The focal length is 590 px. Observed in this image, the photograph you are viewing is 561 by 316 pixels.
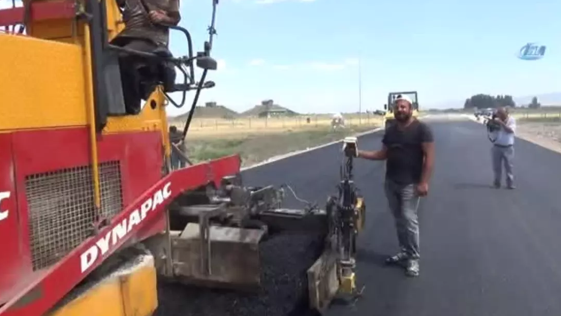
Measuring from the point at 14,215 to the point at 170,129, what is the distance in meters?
1.92

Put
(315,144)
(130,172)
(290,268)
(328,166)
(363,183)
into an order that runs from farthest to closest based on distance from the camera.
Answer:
1. (315,144)
2. (328,166)
3. (363,183)
4. (290,268)
5. (130,172)

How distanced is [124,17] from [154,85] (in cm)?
48

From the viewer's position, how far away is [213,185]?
4909mm

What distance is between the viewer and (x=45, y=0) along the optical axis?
384 cm

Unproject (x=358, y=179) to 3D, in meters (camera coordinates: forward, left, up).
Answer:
(13.57, -1.78, -0.49)

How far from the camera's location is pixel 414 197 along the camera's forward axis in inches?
234

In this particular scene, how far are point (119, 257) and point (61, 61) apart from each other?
126cm

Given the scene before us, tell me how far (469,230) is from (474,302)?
3.00m

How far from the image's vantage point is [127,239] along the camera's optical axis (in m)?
3.53

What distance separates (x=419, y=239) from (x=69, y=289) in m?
5.11

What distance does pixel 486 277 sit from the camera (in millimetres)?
5662

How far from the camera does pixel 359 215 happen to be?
5.48 meters

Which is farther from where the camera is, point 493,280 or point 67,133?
point 493,280

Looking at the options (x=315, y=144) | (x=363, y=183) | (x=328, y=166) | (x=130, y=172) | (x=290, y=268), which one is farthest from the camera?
(x=315, y=144)

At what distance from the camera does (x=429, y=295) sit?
515 centimetres

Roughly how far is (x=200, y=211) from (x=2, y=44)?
6.19 feet

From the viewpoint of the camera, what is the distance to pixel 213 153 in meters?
25.8

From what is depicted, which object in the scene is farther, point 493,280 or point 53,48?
point 493,280

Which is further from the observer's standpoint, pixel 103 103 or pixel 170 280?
pixel 170 280

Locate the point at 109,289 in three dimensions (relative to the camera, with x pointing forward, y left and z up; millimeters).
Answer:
(3350, 963, -743)

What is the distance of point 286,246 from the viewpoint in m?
6.09

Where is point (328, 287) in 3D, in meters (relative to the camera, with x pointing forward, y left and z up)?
(4.72, -0.39, -1.04)
